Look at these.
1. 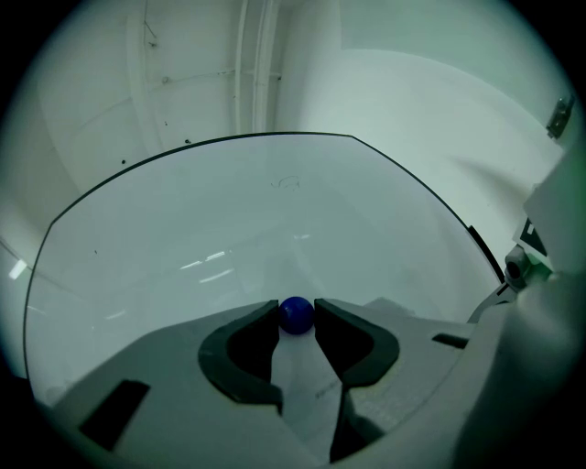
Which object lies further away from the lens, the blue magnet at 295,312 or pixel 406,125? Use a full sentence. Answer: Between the blue magnet at 295,312 and pixel 406,125, the more distant from the lens is pixel 406,125.
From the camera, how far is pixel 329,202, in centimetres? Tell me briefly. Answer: Pixel 329,202 sits 19.6 cm from the camera.
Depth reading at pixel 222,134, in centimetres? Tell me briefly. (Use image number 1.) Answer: From the lens, pixel 222,134 is about 165.6 cm away.
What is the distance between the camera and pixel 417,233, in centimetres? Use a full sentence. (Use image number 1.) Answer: Seen from the camera, pixel 417,233 lies at a depth of 18.9 cm.
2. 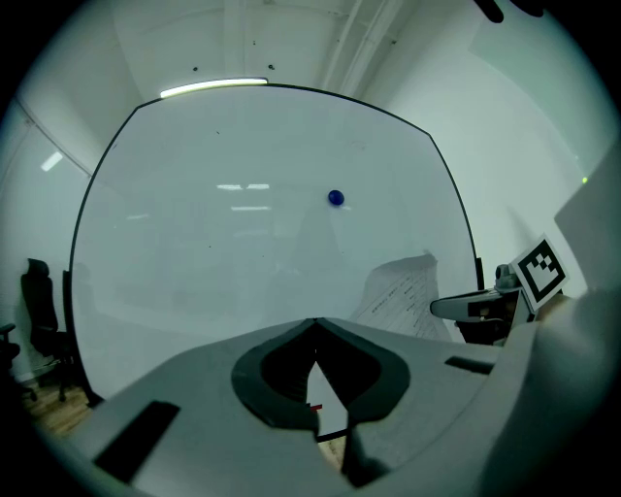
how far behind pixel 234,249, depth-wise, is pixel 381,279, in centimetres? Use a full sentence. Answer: Pixel 381,279 is farther from the camera than pixel 234,249 by 4.0 cm.
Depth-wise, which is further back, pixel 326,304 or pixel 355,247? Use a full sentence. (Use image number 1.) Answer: Of pixel 326,304 and pixel 355,247, the one with the larger depth is pixel 355,247.
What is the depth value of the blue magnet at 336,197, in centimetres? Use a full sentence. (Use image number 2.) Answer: In camera coordinates, the blue magnet at 336,197 has a depth of 24.6 cm.
